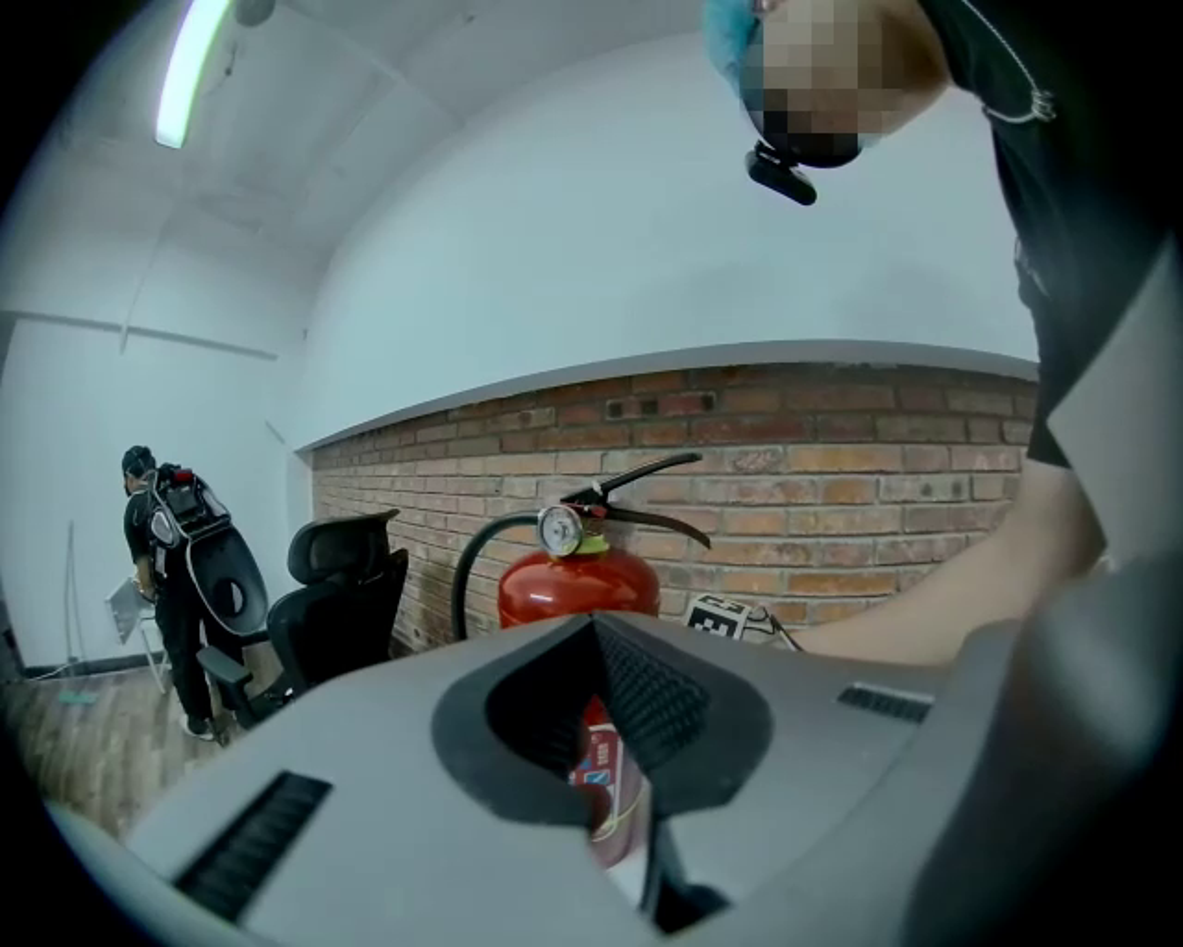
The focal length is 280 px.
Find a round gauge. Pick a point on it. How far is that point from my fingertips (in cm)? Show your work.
Where the fingertips would meet: pixel (609, 603), depth ≈ 11.0 cm
Round gauge: pixel (561, 529), depth ≈ 19.7 cm
Ahead = object depth − fingertip depth = 19.7 − 11.0 = 8.7 cm
Right of the fingertips ≈ -2.9 cm
Down from the fingertips ≈ -1.4 cm
Straight-line distance = √(ahead² + right² + down²) = √(8.7² + (-2.9)² + (-1.4)²) = 9.3 cm
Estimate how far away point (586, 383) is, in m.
0.636
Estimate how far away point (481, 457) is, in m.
0.775
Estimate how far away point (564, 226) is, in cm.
48.0
